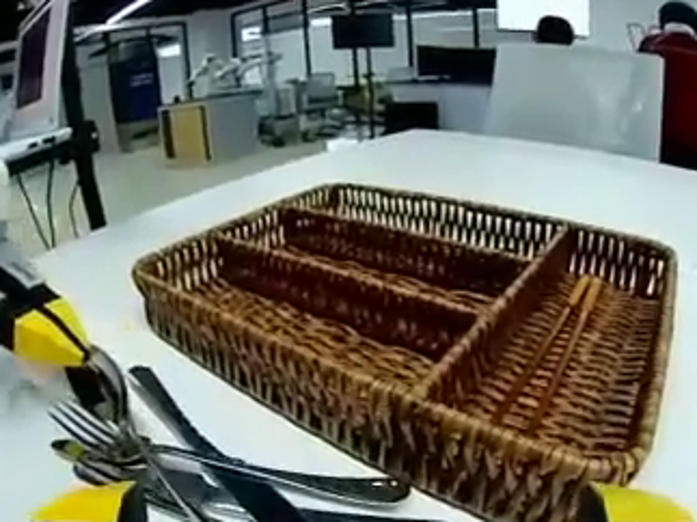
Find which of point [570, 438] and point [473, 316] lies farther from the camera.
Point [473, 316].
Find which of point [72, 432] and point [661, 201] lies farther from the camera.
Point [661, 201].
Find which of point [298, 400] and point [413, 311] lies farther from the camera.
Point [413, 311].
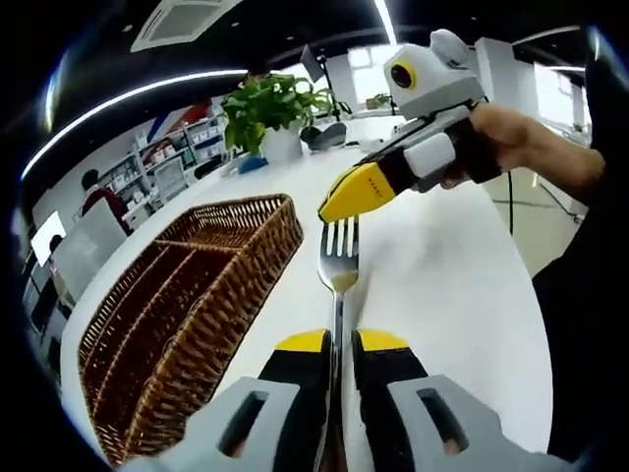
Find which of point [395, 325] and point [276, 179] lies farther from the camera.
Point [276, 179].
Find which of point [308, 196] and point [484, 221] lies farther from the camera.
Point [308, 196].
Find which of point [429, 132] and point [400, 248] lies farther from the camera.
Point [400, 248].
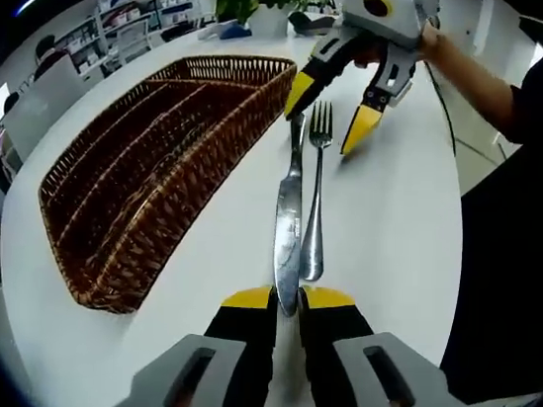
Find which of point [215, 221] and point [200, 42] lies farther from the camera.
Point [200, 42].
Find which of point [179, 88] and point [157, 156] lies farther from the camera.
Point [179, 88].
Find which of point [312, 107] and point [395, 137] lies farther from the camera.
Point [312, 107].
